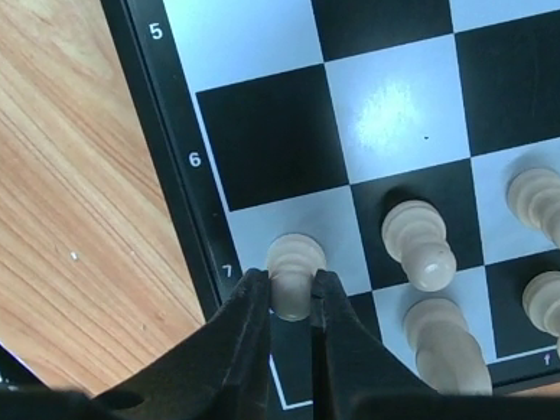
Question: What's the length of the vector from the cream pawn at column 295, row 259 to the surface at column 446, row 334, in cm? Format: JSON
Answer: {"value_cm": 4.4}

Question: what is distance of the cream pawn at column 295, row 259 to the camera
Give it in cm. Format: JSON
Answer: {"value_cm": 15.3}

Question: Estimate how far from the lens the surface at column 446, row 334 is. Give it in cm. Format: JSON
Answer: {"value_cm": 15.8}

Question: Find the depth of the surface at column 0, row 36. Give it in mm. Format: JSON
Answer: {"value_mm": 159}

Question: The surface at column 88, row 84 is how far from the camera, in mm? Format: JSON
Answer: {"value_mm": 164}

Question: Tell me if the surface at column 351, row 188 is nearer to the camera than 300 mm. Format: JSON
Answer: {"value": true}

